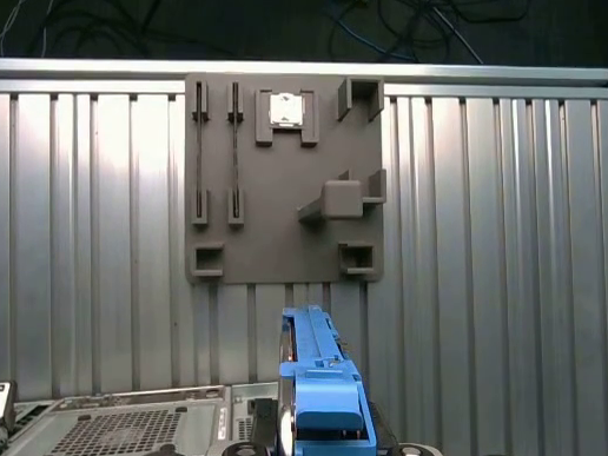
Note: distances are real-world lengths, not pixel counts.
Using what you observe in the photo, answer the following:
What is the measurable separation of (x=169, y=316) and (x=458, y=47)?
128.1cm

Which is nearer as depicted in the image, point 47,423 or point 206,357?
point 47,423

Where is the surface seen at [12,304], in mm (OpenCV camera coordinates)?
(-293, 77, 450)

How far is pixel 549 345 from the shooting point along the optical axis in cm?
52.1

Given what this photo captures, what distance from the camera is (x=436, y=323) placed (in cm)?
50.8

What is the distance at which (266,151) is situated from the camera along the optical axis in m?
0.483

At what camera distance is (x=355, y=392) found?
0.371 feet

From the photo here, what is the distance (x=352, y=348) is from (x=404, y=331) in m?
0.059

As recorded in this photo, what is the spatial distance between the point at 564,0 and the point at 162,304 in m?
1.576

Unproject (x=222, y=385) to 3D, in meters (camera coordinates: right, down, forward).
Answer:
(-0.084, 0.163, 0.472)

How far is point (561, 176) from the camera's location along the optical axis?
21.18 inches

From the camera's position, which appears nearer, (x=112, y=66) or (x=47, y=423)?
(x=47, y=423)

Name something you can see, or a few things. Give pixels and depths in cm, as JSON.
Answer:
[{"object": "disk", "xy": [319, 403], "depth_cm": 11.0}, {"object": "ribbed aluminium tabletop", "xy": [494, 246], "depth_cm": 52.2}, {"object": "grey moulded fixture plate", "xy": [282, 180], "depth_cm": 48.5}]

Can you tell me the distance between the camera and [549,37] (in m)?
1.454

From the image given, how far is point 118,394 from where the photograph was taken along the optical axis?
17.67 inches

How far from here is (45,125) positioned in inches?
18.30

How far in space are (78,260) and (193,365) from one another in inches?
6.26

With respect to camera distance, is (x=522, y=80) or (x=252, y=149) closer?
(x=252, y=149)
